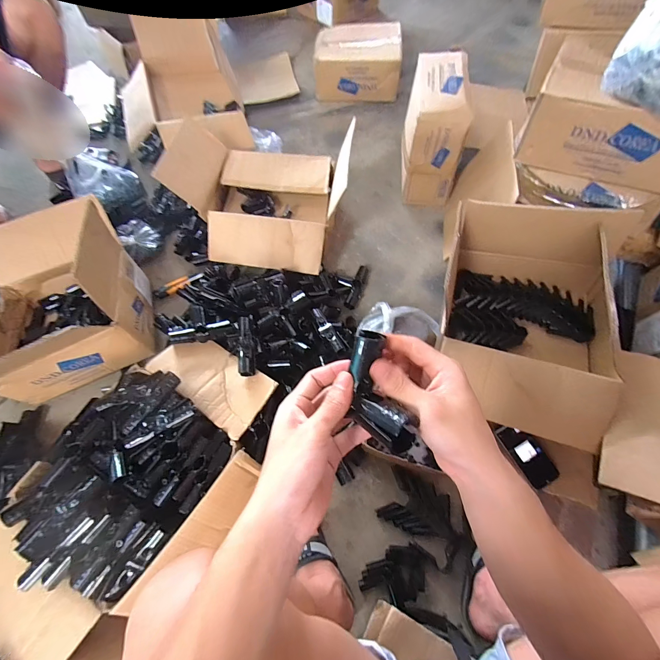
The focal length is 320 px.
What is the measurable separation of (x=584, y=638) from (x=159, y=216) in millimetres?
1217

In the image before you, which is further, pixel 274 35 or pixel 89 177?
pixel 274 35

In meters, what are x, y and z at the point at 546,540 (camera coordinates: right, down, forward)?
(0.180, 0.175, 0.264)

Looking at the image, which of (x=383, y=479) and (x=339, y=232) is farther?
(x=339, y=232)

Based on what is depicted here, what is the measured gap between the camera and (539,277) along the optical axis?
803 mm

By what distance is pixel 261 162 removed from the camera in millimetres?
955

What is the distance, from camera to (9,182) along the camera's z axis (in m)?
1.06

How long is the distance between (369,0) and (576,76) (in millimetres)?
1519

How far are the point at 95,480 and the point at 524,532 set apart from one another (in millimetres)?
639

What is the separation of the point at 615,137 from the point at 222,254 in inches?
35.18

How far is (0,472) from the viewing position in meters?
0.65

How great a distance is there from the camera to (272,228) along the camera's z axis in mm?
850

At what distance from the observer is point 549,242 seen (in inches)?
29.03

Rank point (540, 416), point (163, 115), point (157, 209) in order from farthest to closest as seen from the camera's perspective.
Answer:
point (163, 115), point (157, 209), point (540, 416)

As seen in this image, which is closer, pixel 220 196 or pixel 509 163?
pixel 509 163

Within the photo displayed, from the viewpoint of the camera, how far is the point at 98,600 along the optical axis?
1.690 feet

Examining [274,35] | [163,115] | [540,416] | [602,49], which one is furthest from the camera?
[274,35]

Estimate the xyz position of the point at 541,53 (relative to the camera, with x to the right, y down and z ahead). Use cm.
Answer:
(53.4, -69.9, 80.5)

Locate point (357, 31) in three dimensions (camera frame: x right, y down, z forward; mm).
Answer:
(113, -1220, 1301)

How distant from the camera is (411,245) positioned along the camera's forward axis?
0.99m

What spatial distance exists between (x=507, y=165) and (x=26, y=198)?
1.49 m

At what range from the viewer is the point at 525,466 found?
69.1 cm

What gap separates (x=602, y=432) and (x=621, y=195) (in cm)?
51.3
